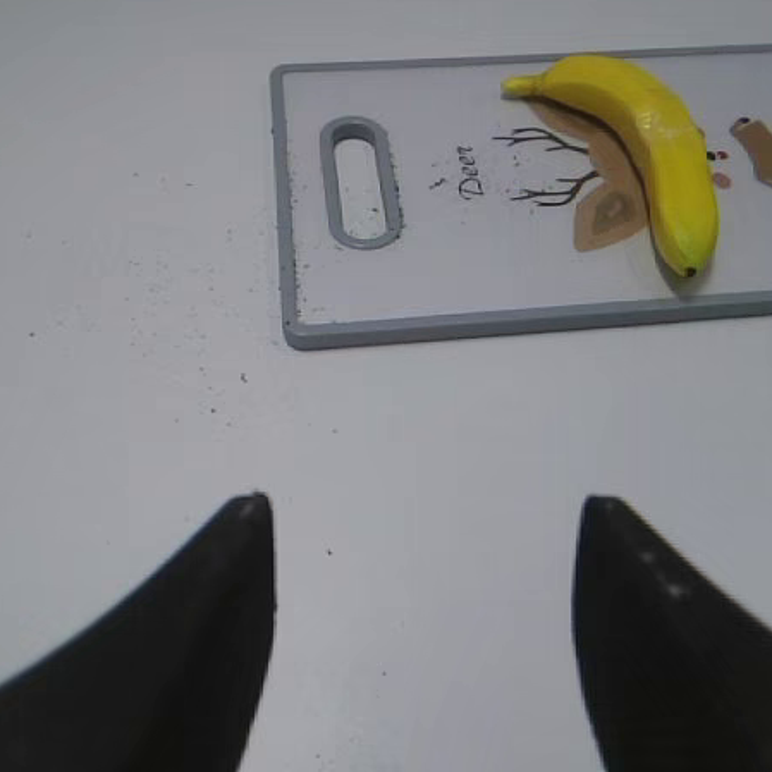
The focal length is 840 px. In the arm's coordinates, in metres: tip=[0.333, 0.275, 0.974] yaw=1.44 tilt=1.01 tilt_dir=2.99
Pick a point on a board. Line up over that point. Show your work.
Board: pixel (439, 275)
Going straight down, the gripper lands: below the picture
Error right in the picture: about 0.019 m
Error up in the picture: about 0.247 m
Picture right, in the arm's axes = (cos(yaw), sin(yaw)) = (cos(1.44), sin(1.44)) = (0.130, 0.991)
Picture up, in the arm's axes = (-sin(yaw), cos(yaw)) = (-0.991, 0.130)
Move = error right * picture right + error up * picture up = 0.019 * (0.130, 0.991) + 0.247 * (-0.991, 0.130) = (-0.242, 0.051) m
Goal = tip + move = (0.333, 0.275) + (-0.242, 0.051) = (0.091, 0.326) m
Length of the move = sqrt((-0.242)^2 + 0.051^2) = 0.247 m
Lined up already (within 0.02 m)? 0.247 >= 0.02, so no
